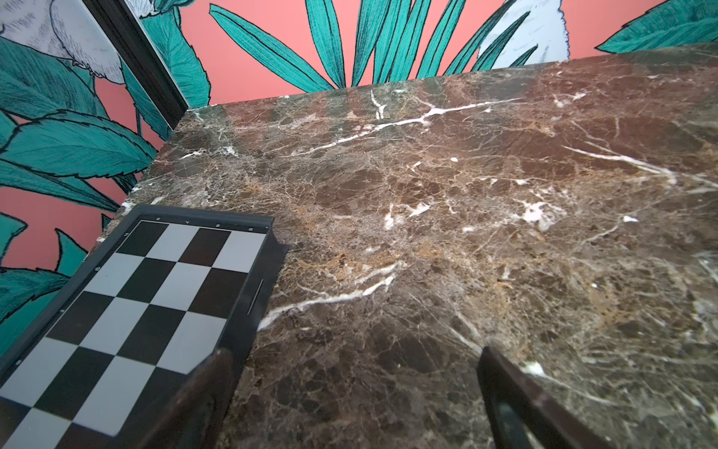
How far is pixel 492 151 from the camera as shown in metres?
0.25

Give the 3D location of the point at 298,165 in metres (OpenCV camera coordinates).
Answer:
(-0.060, -0.054, 0.277)

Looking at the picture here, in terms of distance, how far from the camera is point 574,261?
177mm

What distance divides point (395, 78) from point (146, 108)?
0.36 meters

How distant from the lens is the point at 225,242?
0.576ft

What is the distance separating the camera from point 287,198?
0.812 feet

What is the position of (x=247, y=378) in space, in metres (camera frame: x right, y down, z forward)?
(-0.065, 0.093, 0.157)

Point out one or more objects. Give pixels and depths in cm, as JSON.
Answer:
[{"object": "black-and-white chequered board", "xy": [136, 303], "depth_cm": 15.4}]

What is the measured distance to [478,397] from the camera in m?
0.14

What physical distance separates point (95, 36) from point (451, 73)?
0.47 meters

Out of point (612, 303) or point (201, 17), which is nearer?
point (612, 303)

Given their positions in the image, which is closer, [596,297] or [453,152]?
[596,297]

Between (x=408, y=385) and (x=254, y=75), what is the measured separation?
16.45 inches

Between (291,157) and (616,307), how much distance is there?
29.1 centimetres

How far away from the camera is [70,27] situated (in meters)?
0.27

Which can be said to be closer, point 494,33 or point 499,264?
point 499,264

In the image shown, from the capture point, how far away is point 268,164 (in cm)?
28.4

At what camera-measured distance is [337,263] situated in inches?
7.80
